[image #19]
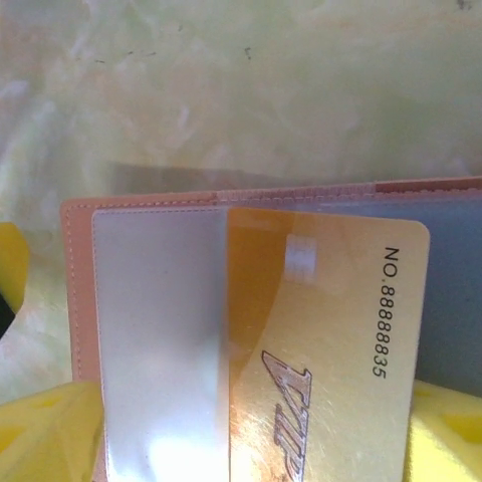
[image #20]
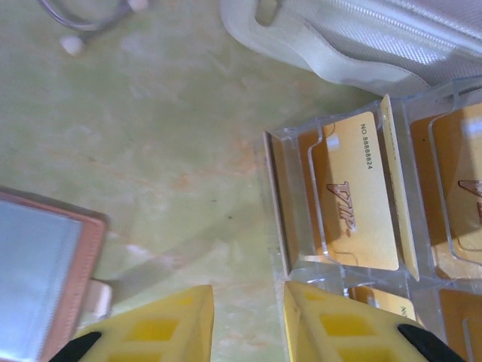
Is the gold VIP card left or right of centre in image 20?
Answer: Right.
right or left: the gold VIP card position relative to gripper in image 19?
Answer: Right.
